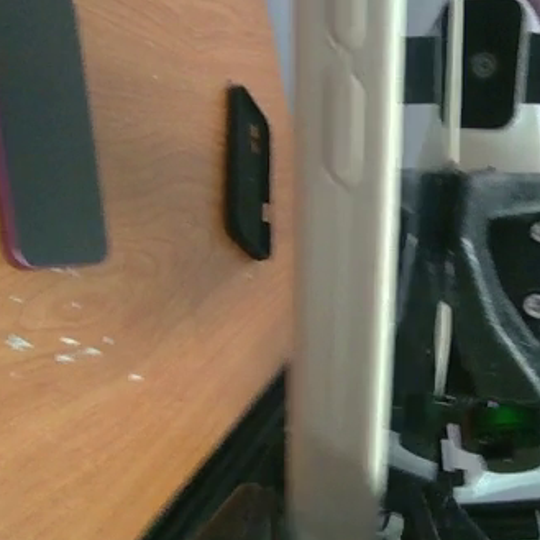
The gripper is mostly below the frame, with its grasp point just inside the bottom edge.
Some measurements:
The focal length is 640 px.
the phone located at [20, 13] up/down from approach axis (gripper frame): 63 mm up
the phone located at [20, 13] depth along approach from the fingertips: 253 mm
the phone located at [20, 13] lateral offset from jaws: 151 mm left
